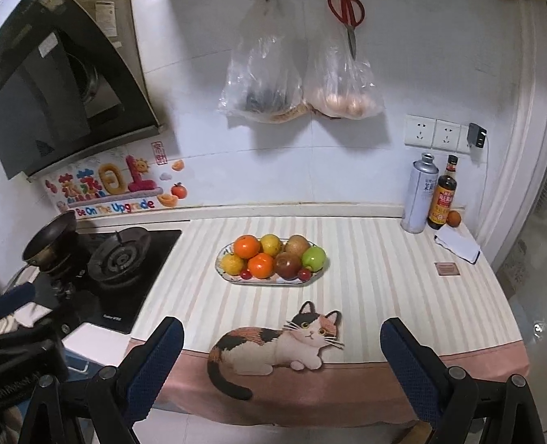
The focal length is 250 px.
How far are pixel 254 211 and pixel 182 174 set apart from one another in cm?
26.8

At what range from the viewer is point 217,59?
54.2 centimetres

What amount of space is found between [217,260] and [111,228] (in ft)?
1.99

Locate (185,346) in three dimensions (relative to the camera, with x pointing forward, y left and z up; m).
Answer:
(0.479, 0.196, -0.268)

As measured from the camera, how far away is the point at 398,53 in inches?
18.46

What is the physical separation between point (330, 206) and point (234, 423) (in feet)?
2.28

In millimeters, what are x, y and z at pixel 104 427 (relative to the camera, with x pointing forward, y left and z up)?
(39, 48, -54)

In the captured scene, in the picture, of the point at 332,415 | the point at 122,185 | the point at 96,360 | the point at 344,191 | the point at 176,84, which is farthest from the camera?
the point at 122,185

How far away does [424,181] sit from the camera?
58.9cm

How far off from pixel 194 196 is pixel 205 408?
2.131 feet

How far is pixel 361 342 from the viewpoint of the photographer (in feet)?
1.47

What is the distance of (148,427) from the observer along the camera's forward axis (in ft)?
2.77

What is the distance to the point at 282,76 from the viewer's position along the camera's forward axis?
0.49 m

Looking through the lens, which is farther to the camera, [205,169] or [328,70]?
[205,169]

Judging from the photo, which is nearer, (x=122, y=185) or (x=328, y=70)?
(x=328, y=70)

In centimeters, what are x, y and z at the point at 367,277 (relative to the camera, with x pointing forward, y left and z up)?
(58.3, -23.3, -13.6)

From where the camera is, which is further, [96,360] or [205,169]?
[205,169]

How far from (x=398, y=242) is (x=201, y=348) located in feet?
1.98

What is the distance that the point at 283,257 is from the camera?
577mm

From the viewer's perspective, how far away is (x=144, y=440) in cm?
78.1

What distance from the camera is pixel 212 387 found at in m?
0.40

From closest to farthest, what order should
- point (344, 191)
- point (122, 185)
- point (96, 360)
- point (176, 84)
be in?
point (96, 360) → point (176, 84) → point (344, 191) → point (122, 185)

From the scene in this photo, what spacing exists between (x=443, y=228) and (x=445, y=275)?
18.5cm
